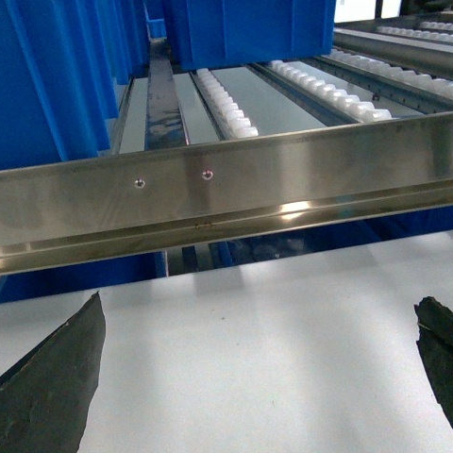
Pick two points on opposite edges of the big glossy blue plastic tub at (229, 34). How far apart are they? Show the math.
Real size ≈ 32.8 cm
Edges: (167, 34), (331, 34)
Size in pixels = 331 - 167 = 164 px
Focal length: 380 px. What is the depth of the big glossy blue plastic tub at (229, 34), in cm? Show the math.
Depth = focal length · real size / size in pixels = 380 · 32.8 / 164 = 76.0 cm
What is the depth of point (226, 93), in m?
0.57
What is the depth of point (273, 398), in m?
0.32
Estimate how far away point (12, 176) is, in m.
0.29
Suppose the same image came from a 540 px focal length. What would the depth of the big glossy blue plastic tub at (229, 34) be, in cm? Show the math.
Depth = focal length · real size / size in pixels = 540 · 32.8 / 164 = 108.0 cm
